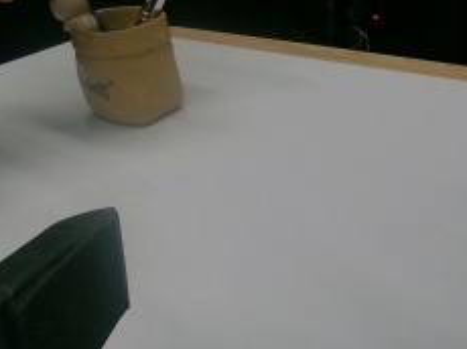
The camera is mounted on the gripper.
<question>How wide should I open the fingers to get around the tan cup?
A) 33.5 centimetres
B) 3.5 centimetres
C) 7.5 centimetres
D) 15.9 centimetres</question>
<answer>C</answer>
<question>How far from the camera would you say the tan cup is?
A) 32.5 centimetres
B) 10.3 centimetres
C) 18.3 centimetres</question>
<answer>A</answer>
